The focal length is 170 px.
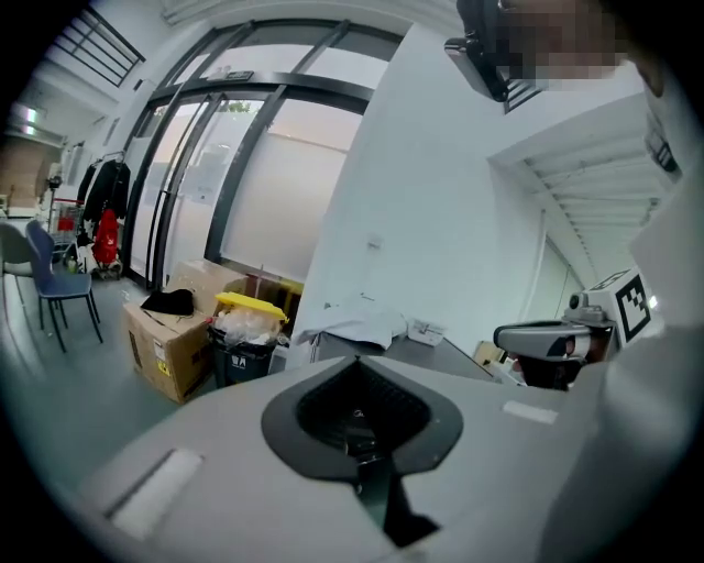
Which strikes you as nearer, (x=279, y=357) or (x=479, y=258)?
(x=479, y=258)

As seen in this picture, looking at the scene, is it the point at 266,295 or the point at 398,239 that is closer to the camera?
the point at 398,239

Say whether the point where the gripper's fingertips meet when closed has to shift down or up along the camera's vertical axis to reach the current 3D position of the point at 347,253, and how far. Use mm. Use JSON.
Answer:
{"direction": "up", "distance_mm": 212}

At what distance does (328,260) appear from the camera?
1.06 m

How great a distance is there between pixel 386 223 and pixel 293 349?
111.7cm

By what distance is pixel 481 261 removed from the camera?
1.21 meters

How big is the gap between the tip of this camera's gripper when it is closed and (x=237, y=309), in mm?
893

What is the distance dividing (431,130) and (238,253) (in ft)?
6.38

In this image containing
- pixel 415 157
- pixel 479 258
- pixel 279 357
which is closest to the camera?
pixel 415 157

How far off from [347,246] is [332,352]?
0.80m

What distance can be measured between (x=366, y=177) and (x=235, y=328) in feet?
3.89

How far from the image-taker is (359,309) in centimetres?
50.8

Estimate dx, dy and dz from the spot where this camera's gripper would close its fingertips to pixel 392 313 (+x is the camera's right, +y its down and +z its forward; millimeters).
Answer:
(132, 79, 473)

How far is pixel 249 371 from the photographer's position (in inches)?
30.26

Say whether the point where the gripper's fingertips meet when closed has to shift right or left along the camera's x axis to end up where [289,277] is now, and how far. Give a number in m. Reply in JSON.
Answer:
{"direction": "left", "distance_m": 0.558}

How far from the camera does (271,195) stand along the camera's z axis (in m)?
1.25

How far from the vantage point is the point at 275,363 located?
1.27 metres

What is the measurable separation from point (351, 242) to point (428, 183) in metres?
0.73

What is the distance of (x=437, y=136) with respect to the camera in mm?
1015

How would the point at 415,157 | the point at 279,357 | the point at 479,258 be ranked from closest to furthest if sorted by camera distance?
the point at 415,157, the point at 479,258, the point at 279,357

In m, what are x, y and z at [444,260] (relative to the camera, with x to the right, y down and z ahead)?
(0.695, -0.132, 1.165)

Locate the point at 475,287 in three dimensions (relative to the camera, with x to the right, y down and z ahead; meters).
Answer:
(1.047, 0.087, 1.234)

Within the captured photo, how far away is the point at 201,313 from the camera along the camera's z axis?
0.78 m

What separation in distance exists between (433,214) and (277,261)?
1302 mm

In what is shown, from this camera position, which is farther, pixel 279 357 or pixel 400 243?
pixel 279 357

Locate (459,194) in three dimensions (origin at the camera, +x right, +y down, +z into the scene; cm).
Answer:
(83.7, -66.0, 110.3)

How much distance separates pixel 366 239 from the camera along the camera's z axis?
1.09m
